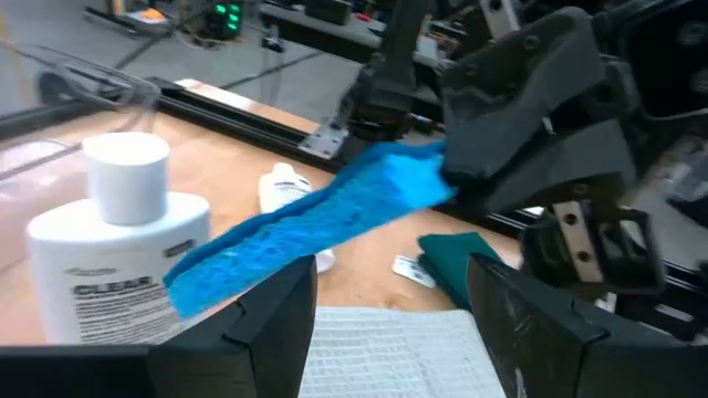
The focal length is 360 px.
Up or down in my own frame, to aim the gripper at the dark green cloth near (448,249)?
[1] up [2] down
[2]

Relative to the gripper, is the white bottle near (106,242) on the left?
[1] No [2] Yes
[2]

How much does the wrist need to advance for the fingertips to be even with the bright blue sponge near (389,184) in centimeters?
0.9 cm

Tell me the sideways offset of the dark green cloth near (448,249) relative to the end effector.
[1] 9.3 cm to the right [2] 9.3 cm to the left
[1]

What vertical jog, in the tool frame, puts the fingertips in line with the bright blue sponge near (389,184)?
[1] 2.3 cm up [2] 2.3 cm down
[1]

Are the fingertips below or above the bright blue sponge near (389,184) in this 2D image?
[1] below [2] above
[1]

